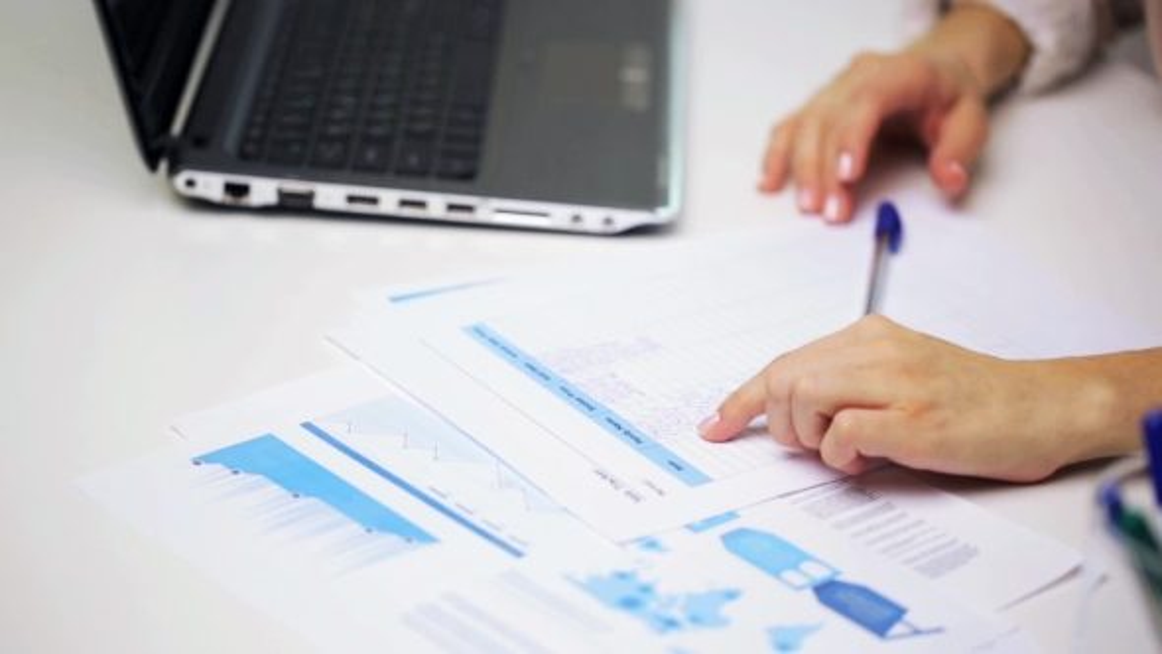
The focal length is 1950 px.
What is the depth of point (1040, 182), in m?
0.932
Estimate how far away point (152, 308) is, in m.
0.803
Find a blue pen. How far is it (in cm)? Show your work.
Location: (883, 249)
Edge pixels: (869, 314), (893, 205)
Apparent size = sqrt((893 - 869)^2 + (314 - 205)^2) = 112 px
Real size: about 5.0 cm
Distance = focal length * real size / apparent size = 1950 * 5.0 / 112 = 87.1 cm
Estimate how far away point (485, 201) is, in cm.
86.6
